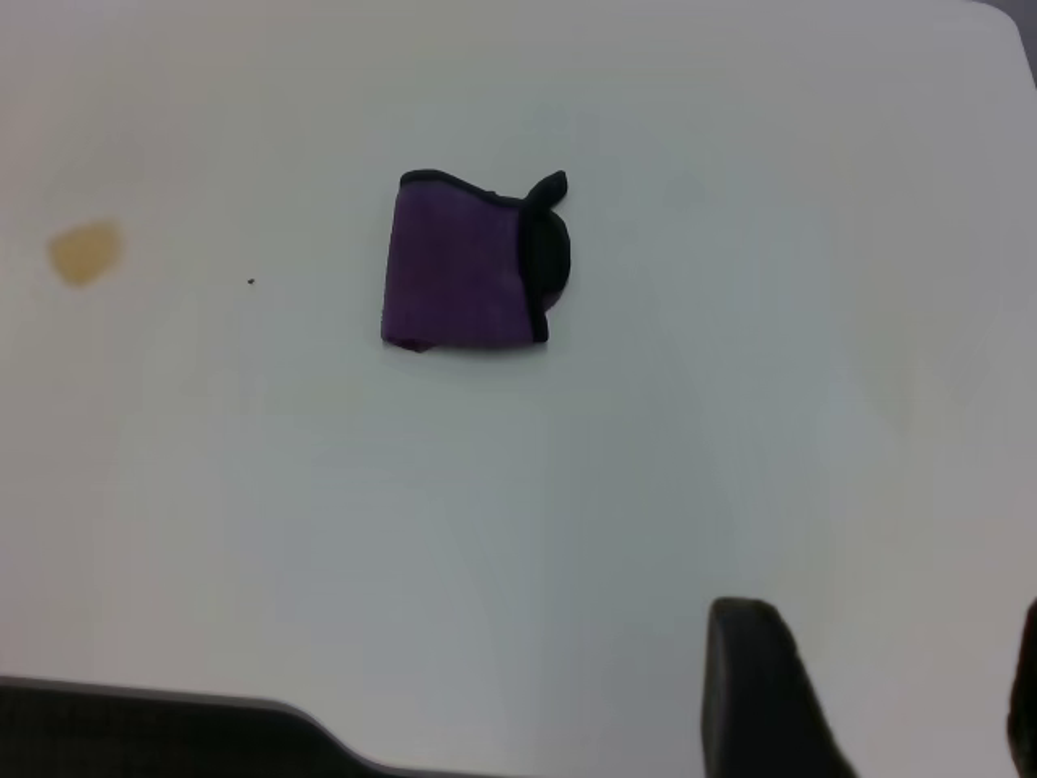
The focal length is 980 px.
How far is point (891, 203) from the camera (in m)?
0.642
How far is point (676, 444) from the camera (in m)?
0.542
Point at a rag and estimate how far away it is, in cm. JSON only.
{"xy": [462, 268], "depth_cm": 57.6}
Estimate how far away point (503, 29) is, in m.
0.725
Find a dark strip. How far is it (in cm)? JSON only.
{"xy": [164, 730], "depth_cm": 45.4}
